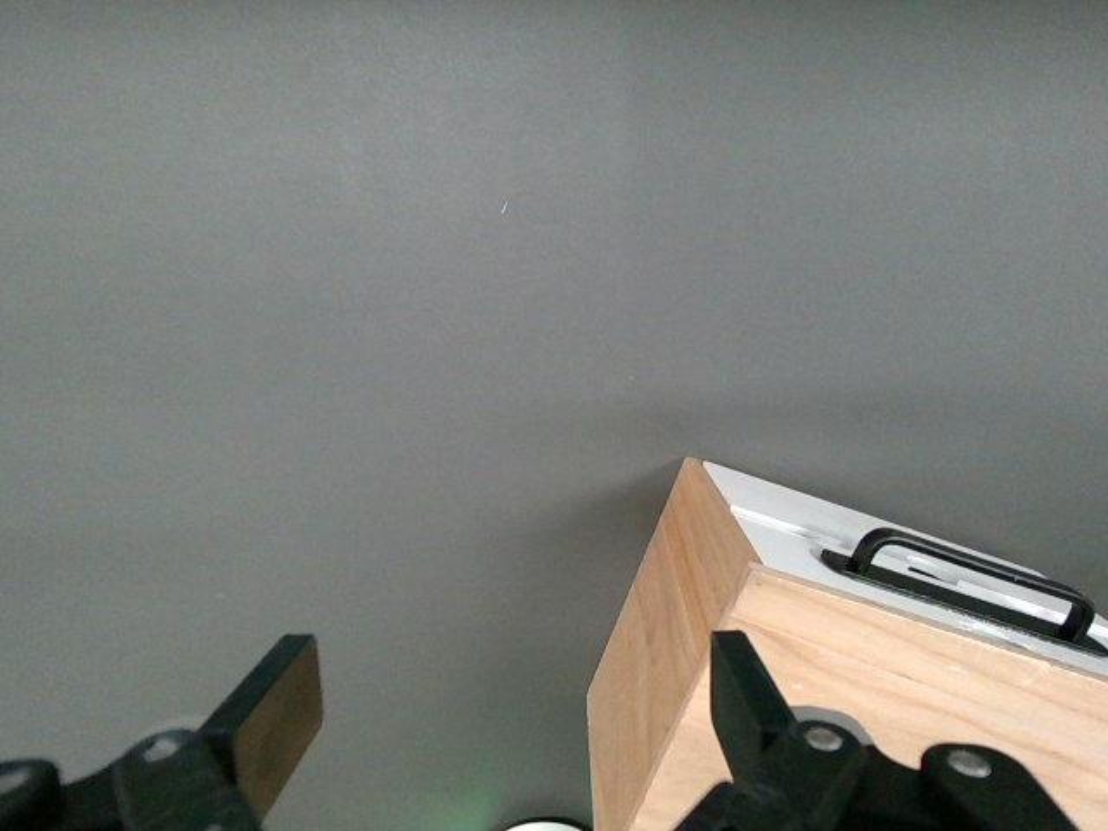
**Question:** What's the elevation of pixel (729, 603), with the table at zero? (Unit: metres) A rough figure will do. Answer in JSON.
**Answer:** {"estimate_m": 0.21}

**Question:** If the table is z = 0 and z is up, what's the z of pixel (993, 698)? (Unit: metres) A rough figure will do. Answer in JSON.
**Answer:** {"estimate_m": 0.21}

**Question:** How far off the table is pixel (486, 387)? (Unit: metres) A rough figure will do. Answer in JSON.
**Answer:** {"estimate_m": 0.00}

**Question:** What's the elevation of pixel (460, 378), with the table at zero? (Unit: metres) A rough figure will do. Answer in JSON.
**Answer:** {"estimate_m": 0.00}

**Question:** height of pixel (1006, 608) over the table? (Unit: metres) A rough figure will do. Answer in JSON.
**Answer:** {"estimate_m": 0.14}

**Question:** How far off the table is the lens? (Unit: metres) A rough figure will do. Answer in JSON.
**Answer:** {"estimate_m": 0.55}

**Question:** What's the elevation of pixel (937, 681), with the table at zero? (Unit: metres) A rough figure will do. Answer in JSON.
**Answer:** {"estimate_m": 0.21}

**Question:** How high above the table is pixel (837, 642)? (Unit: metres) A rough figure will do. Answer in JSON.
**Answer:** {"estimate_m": 0.21}

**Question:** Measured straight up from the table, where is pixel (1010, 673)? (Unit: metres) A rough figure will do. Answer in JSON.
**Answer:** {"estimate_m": 0.21}

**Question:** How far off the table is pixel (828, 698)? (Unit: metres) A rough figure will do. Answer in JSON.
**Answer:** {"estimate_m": 0.21}

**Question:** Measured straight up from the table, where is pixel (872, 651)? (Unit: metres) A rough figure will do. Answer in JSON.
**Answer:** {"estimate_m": 0.21}

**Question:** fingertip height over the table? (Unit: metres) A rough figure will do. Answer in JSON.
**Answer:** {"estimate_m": 0.41}

